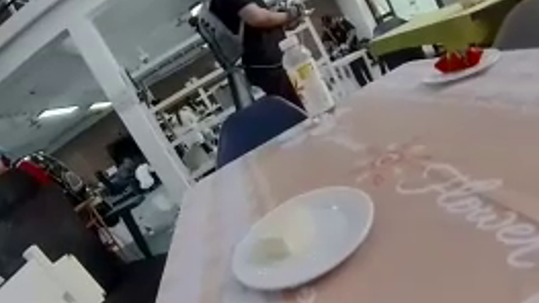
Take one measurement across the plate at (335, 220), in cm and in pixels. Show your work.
Physical size ~ 14.8 cm
Opposite edges: (235, 277), (369, 201)
Size in the image = sqrt((369 - 235)**2 + (277 - 201)**2) = 154 px
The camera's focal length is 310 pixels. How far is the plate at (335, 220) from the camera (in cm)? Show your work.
Depth = focal length * physical size / size in the image = 310 * 14.8 / 154 = 29.8 cm
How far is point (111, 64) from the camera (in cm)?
278.9
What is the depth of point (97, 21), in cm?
297.0
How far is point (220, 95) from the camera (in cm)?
335.5
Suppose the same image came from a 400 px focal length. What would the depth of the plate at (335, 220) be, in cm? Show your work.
Depth = focal length * physical size / size in the image = 400 * 14.8 / 154 = 38.4 cm
